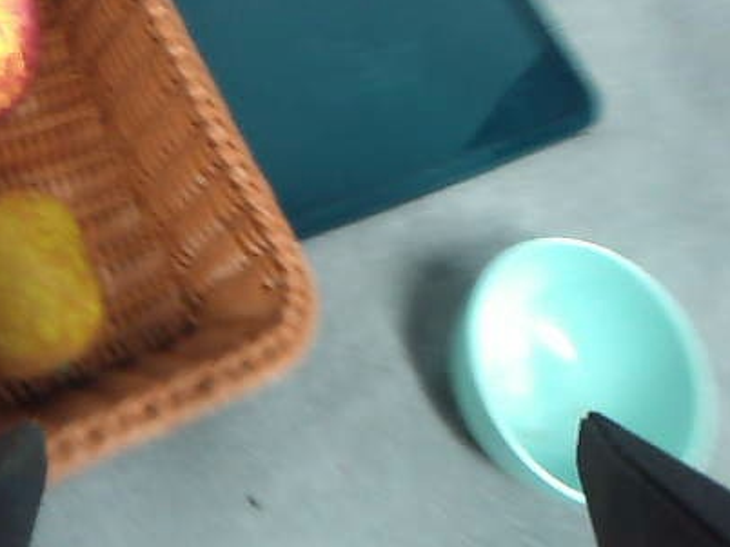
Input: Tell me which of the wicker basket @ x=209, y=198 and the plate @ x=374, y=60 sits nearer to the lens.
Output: the wicker basket
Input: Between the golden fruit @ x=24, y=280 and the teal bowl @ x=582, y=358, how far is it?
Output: 28.0 centimeters
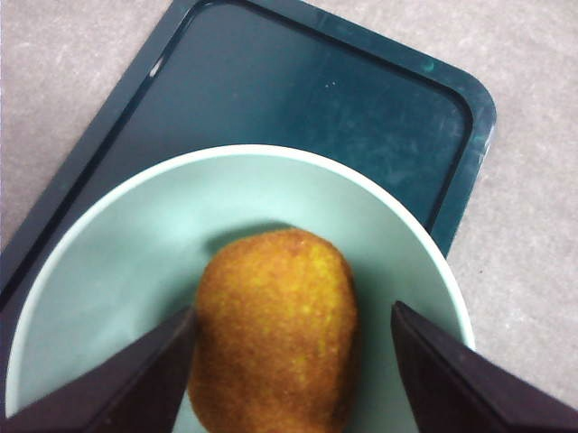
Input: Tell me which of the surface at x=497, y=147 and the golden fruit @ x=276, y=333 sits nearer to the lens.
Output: the golden fruit @ x=276, y=333
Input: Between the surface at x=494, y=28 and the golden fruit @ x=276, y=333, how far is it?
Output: 19.1 centimeters
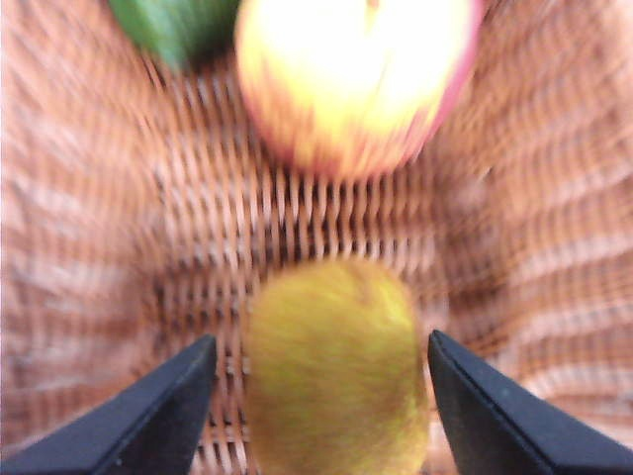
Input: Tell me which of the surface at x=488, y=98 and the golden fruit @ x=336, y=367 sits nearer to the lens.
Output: the golden fruit @ x=336, y=367
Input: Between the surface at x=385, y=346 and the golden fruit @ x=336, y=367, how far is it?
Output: 1.4 centimeters
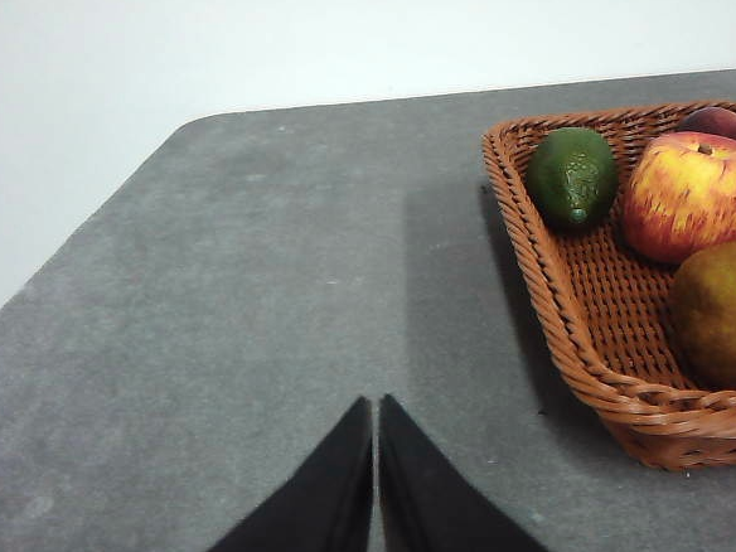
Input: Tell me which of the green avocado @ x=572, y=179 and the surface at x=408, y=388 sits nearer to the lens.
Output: the surface at x=408, y=388
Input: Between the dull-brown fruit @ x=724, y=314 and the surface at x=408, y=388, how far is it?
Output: 14.3 centimeters
